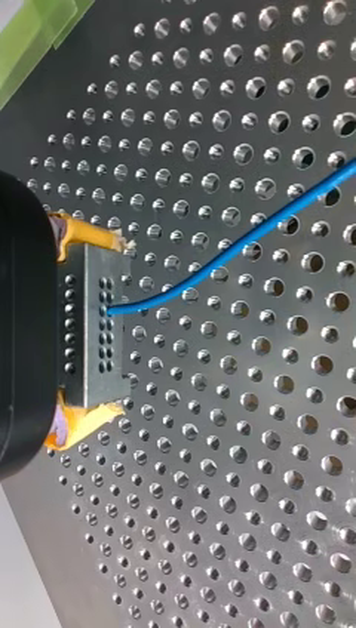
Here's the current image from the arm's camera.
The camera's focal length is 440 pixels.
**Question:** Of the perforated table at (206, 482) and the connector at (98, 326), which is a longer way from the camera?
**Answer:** the perforated table

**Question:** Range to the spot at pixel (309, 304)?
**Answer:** 19.7cm

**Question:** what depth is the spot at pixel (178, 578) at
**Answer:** 25.3cm

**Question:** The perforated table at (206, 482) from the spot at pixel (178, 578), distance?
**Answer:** 6.4cm

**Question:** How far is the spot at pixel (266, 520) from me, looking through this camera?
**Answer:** 21.9cm

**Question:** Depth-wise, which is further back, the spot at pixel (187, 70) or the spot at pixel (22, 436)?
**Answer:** the spot at pixel (187, 70)

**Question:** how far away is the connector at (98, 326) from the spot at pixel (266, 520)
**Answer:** 15.7cm

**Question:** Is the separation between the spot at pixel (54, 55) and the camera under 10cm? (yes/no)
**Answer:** no

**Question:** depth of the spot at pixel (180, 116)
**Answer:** 22.3cm

